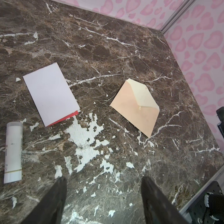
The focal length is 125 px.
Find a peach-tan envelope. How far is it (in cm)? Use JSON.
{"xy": [136, 105], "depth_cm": 40.4}
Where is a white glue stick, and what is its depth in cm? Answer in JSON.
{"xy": [13, 152], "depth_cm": 21.8}
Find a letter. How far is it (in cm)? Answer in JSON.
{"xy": [51, 94], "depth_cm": 29.3}
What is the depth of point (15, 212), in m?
0.21
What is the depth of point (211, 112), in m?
0.63
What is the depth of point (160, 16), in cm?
67.5
